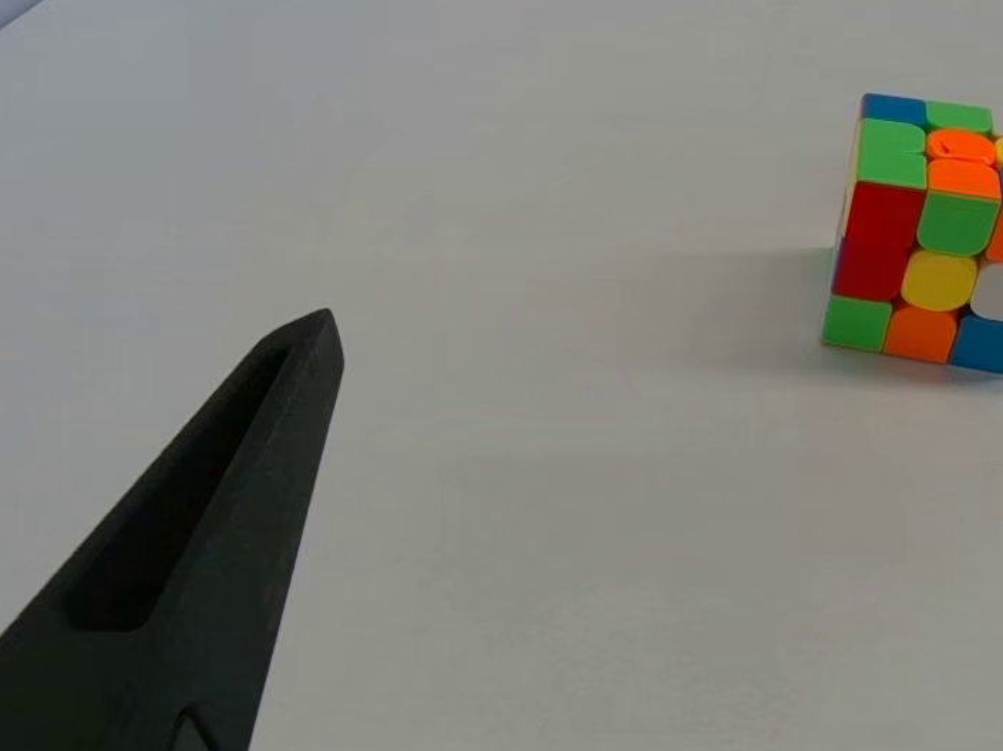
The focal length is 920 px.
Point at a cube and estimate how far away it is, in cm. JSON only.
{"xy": [961, 208], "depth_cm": 23.2}
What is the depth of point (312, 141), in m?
0.365
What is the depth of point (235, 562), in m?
0.083
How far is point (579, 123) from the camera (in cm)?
38.3
